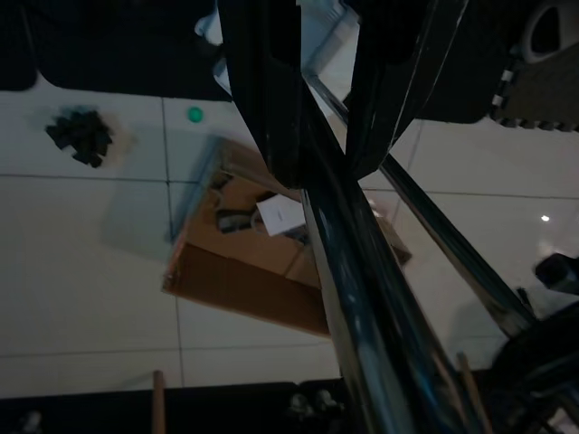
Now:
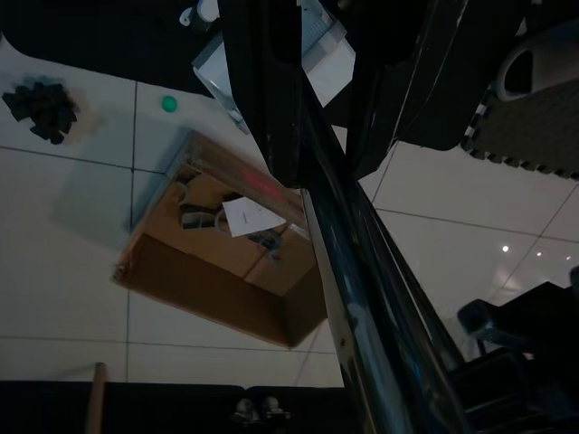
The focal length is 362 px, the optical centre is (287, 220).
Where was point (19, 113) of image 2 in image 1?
[61, 142]
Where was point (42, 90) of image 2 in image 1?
[79, 119]
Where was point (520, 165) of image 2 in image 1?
[555, 127]
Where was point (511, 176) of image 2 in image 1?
[546, 141]
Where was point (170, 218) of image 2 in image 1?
[208, 225]
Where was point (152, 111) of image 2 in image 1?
[180, 124]
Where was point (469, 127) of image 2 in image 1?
[497, 96]
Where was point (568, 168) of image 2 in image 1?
out of view
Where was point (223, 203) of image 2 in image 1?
[258, 204]
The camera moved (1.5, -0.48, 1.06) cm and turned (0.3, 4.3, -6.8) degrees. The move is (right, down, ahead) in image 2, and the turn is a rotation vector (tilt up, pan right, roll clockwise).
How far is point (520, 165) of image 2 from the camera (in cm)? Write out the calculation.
Same point in image 1: (555, 127)
Lens distortion: small
With the camera's turn undone = (555, 127) rotated by (-0.3, -4.3, 6.8) degrees = (523, 163)
Disparity in x = 523 - 520 = 3 px, too small to triangulate
Depth ≈ 80.9 cm
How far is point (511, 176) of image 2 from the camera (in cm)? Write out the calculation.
Same point in image 1: (546, 141)
Lens distortion: small
With the camera's turn undone = (546, 141) rotated by (-0.3, -4.3, 6.8) degrees = (514, 175)
Disparity in x = 514 - 511 = 3 px, too small to triangulate
Depth ≈ 83.2 cm
